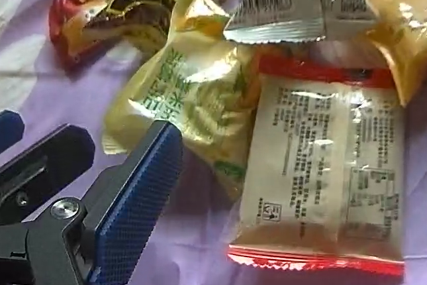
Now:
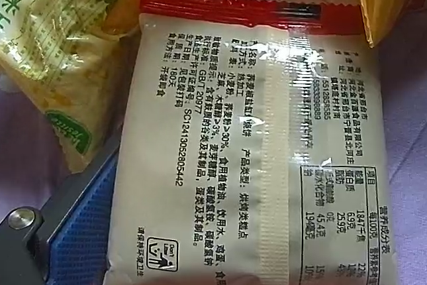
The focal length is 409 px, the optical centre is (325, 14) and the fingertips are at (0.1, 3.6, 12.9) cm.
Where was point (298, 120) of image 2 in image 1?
[352, 141]
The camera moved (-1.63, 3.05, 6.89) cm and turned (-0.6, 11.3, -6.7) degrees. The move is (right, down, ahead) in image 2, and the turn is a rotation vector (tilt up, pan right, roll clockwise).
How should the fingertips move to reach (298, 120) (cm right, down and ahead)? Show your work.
In image 1: (352, 141)
Lens distortion: too large to triangulate
Depth ≈ 9.2 cm
Right of the camera = (x − centre x) × depth / focal length = (298 − 325) × 9.2 / 409 = -0.6 cm
Down from the camera = (y − centre y) × depth / focal length = (120 − 14) × 9.2 / 409 = 2.4 cm
From the fingertips = (right, down, depth) − fingertips = (-0.6, 2.4, 9.2) − (0.1, 3.6, 12.9) = (-0.7, -1.2, -3.7) cm
Between the fingers? no
